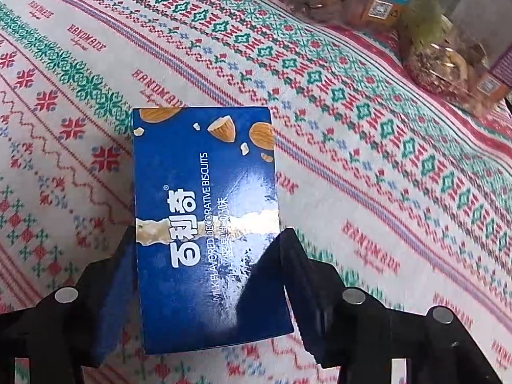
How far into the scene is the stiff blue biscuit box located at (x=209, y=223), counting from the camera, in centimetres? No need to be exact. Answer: about 11 cm
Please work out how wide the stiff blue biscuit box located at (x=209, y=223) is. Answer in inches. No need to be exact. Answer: about 2 in
